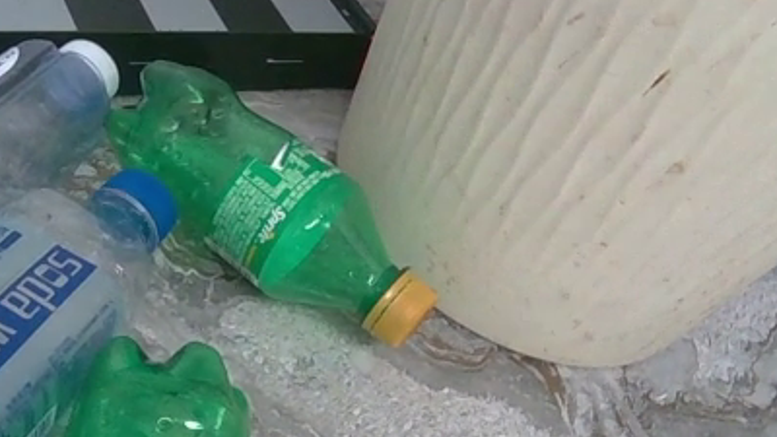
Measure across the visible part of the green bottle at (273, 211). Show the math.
Physical size ≈ 15.0 cm
Opposite edges: (136, 108), (420, 321)
Apparent size = √((420 − 136)² + (321 − 108)²) = 355 px
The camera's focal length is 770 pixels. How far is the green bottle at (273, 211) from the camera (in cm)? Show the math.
Depth = focal length × physical size / apparent size = 770 × 15.0 / 355 = 32.5 cm
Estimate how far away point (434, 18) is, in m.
0.297
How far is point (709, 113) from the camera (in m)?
0.250
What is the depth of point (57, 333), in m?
0.234
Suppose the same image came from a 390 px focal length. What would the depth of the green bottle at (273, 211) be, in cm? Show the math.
Depth = focal length × physical size / apparent size = 390 × 15.0 / 355 = 16.5 cm
